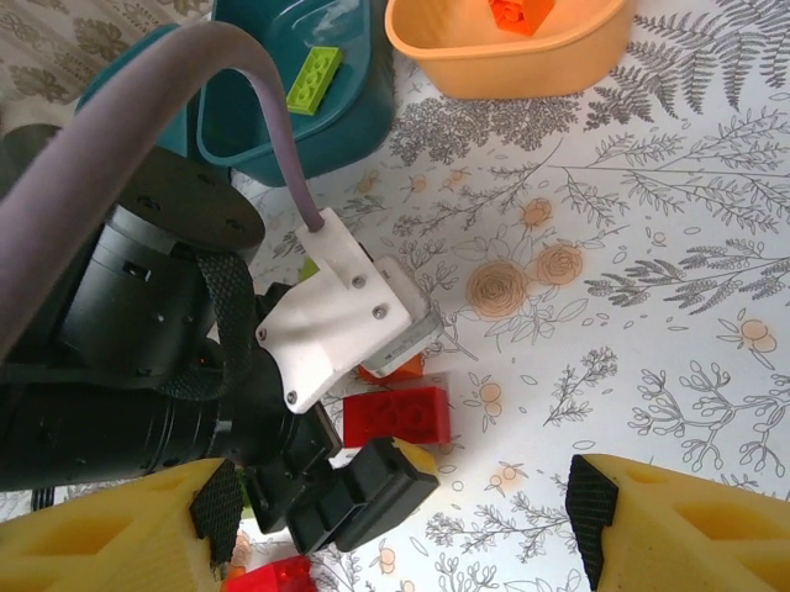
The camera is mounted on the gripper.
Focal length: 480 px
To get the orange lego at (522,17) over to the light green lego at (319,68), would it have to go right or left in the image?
Left
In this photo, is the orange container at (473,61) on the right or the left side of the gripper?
Right
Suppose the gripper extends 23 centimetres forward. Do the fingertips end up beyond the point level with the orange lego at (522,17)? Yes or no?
No
